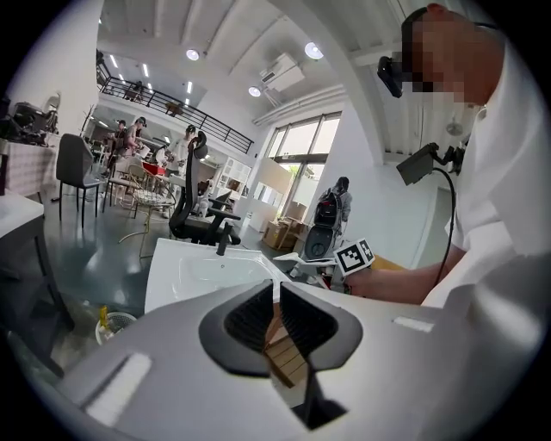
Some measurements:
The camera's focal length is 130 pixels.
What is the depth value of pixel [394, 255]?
approximately 5.6 ft
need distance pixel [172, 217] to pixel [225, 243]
approximately 2.0 ft
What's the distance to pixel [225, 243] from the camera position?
approximately 2.1 ft
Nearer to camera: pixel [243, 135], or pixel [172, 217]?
pixel [172, 217]
